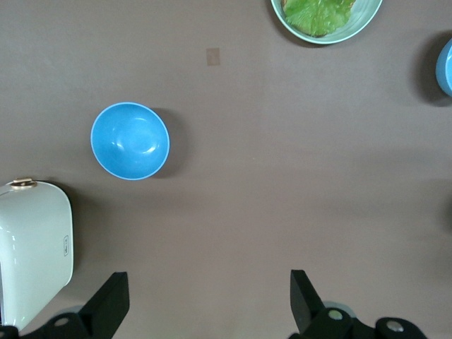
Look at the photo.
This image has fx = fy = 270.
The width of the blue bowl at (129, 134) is 13.3 cm.
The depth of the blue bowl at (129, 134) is 50.8 cm.
